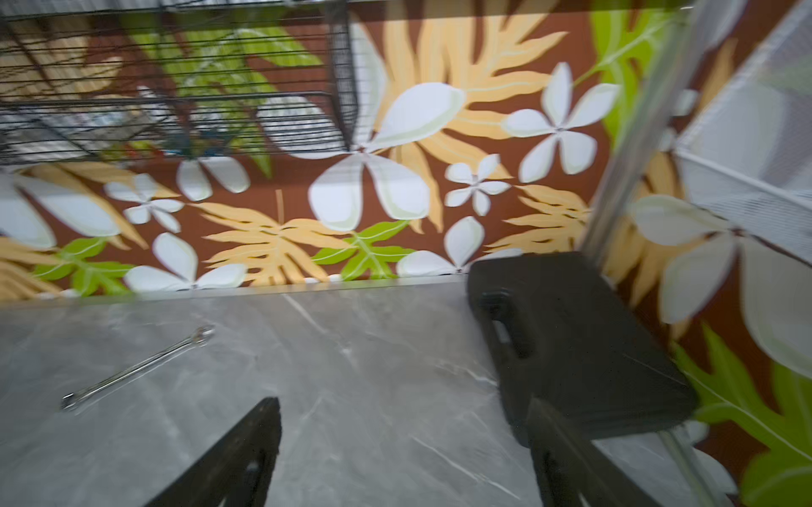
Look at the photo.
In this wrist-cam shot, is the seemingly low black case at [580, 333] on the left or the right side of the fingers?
right

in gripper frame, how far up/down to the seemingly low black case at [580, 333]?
150 mm down

